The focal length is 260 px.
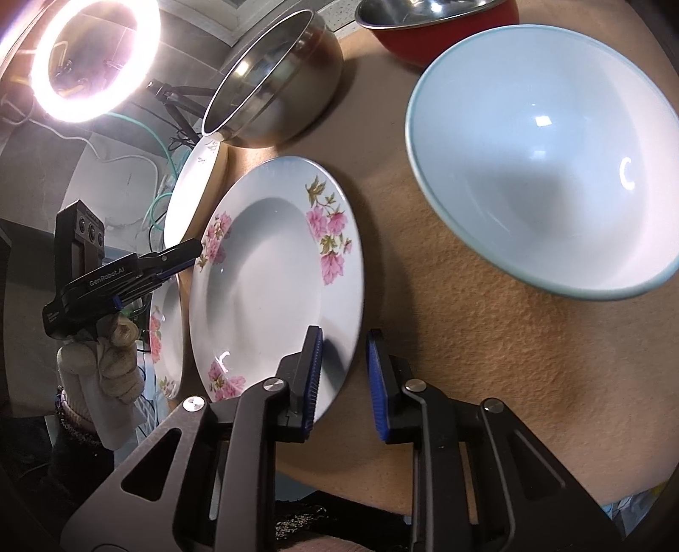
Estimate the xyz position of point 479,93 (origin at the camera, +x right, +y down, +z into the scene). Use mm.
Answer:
(56, -71, 76)

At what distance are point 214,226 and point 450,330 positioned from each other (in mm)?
215

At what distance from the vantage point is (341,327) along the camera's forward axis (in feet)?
0.399

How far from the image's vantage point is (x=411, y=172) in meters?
0.135

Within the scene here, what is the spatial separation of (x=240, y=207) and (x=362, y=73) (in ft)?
0.507

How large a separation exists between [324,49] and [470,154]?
137mm

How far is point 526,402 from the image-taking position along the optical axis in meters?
0.083

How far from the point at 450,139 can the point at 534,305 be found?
0.250 feet

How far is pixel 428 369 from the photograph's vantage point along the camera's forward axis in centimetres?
11.4

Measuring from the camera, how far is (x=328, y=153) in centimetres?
17.7

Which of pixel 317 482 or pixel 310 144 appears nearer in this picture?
pixel 317 482

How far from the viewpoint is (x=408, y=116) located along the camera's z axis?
0.078 m

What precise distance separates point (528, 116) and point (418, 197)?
73mm

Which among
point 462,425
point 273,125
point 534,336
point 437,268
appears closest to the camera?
point 462,425

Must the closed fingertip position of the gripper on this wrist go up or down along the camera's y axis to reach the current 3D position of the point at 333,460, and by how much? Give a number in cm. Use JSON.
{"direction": "down", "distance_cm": 8.3}

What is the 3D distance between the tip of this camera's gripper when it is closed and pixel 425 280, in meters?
0.051

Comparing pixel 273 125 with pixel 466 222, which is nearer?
pixel 466 222

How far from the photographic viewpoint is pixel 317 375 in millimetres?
97

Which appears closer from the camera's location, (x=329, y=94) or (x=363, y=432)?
(x=363, y=432)

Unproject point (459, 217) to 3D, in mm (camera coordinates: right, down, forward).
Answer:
(32, -15, 65)

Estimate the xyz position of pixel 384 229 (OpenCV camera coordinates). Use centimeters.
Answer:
(2.4, -2.3, 14.1)

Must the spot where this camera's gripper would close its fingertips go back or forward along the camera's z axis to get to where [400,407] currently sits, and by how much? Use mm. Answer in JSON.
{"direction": "back", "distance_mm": 57}

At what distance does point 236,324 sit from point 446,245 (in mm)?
166

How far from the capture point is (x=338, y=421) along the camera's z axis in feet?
0.453

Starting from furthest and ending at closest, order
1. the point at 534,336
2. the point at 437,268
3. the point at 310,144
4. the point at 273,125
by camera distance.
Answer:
1. the point at 310,144
2. the point at 273,125
3. the point at 437,268
4. the point at 534,336

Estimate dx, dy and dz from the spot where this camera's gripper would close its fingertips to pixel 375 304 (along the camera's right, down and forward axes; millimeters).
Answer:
(17, -19, 8)

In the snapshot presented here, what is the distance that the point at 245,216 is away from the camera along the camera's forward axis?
203mm
